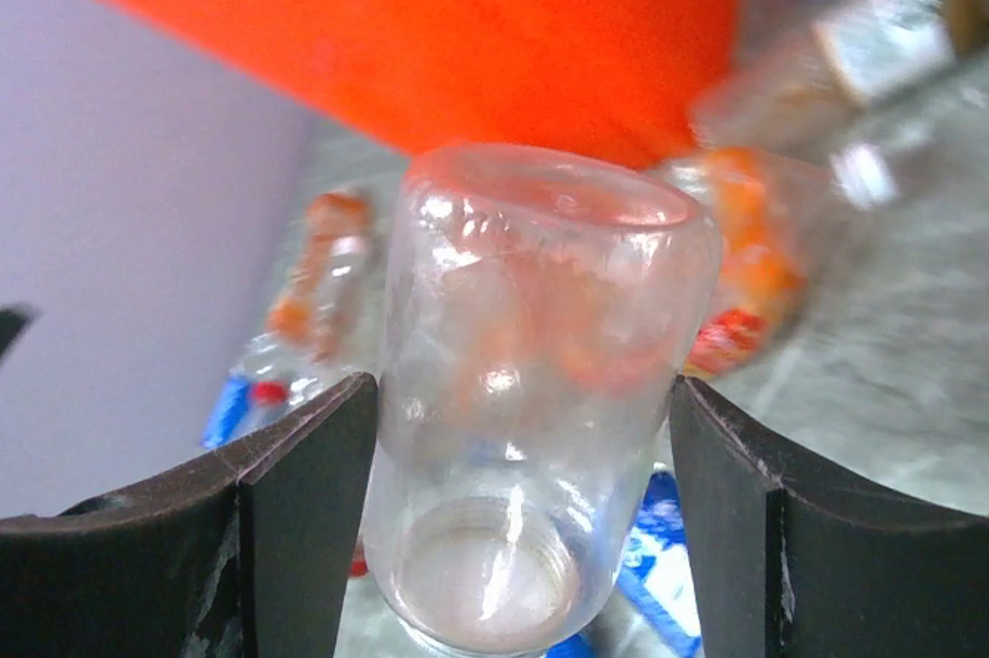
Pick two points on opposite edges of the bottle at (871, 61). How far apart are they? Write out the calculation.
True size: about 5.5 cm
Opposite edges: (840, 6), (891, 97)
Apparent size = sqrt((891 - 840)^2 + (97 - 6)^2) = 104 px
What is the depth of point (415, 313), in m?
0.123
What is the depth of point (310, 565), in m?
0.105
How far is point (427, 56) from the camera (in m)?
0.361
